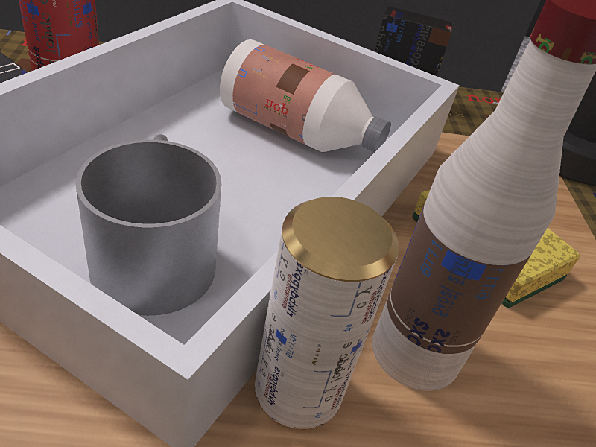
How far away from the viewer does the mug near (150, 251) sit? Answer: 12.5 inches.
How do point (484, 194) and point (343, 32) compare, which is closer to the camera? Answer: Point (484, 194).
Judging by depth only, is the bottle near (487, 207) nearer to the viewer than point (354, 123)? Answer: Yes.
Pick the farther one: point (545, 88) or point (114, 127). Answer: Point (114, 127).
